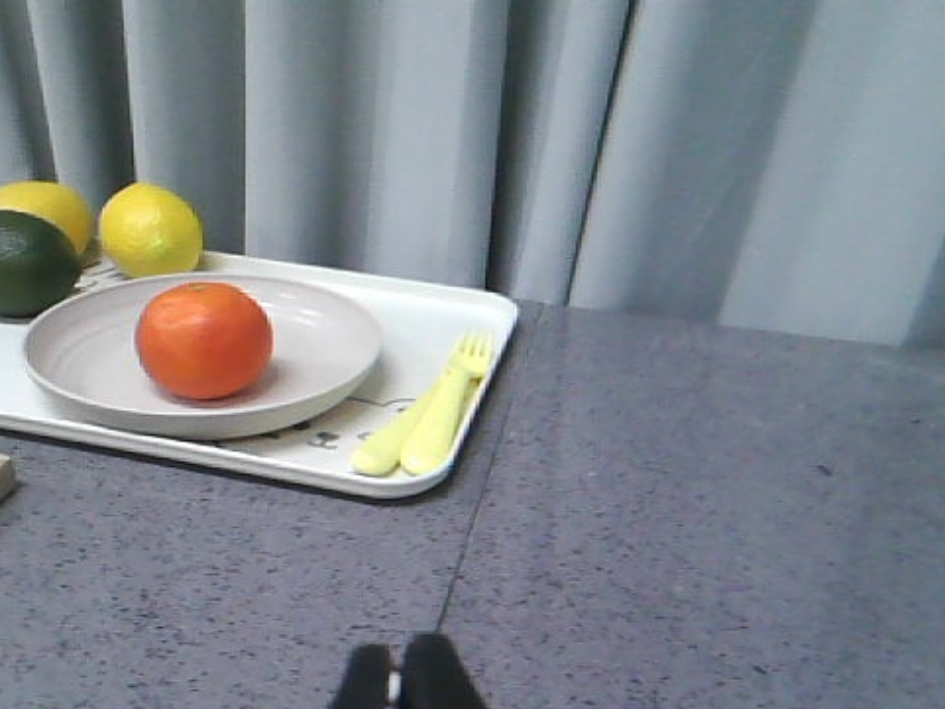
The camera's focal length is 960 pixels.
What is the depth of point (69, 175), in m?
0.75
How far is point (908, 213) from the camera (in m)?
0.63
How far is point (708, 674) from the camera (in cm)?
36.8
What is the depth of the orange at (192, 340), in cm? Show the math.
Physical size: about 7.0 cm
Edge pixels: (136, 340), (272, 340)
Apparent size = 272 - 136 = 136 px
Distance from the camera = focal length * physical size / apparent size = 960 * 7.0 / 136 = 49.4 cm
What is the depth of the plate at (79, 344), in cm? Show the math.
Physical size: about 19.5 cm
Edge pixels: (24, 355), (378, 355)
Apparent size = 378 - 24 = 354 px
Distance from the camera = focal length * physical size / apparent size = 960 * 19.5 / 354 = 52.9 cm
